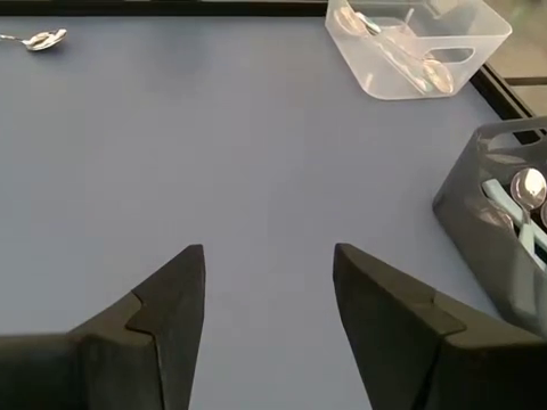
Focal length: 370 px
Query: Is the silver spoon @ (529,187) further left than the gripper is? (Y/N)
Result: N
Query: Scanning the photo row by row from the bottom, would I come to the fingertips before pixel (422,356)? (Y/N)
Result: N.
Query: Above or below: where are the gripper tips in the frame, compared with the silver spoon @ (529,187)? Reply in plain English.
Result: In the frame, the gripper tips are below the silver spoon @ (529,187).
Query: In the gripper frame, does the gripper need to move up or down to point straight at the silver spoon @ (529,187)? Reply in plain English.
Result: In the end effector's frame, the vertical direction toward the silver spoon @ (529,187) is down.
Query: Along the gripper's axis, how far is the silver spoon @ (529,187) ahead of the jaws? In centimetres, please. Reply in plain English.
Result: The fingertips would draw even with the silver spoon @ (529,187) after a forward move of 22.3 centimetres.
